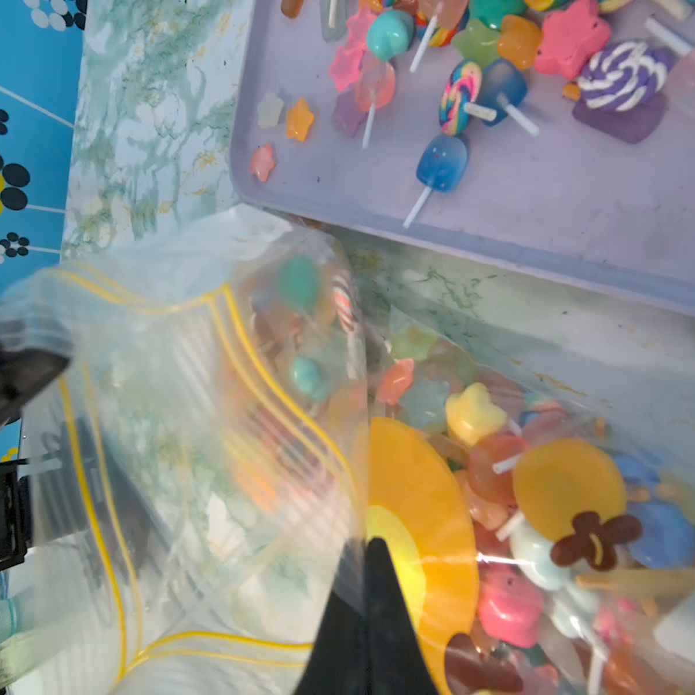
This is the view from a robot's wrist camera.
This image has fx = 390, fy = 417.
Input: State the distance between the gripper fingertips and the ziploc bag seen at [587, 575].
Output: 65 millimeters
